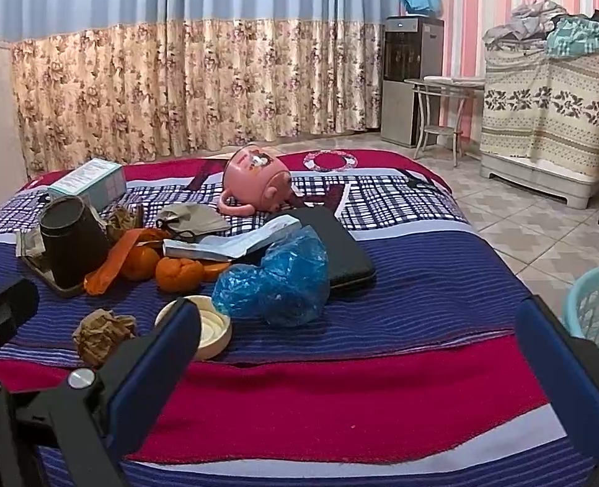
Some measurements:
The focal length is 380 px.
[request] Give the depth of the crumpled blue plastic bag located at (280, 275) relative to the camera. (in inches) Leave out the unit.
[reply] 11.1
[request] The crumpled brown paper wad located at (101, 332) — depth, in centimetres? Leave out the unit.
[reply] 24.8
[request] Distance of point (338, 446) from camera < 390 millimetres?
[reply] yes
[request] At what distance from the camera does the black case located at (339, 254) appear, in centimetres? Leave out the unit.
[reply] 36.6
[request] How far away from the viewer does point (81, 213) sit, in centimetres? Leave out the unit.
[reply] 32.9
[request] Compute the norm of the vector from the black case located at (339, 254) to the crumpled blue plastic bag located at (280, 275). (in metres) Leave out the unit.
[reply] 0.101
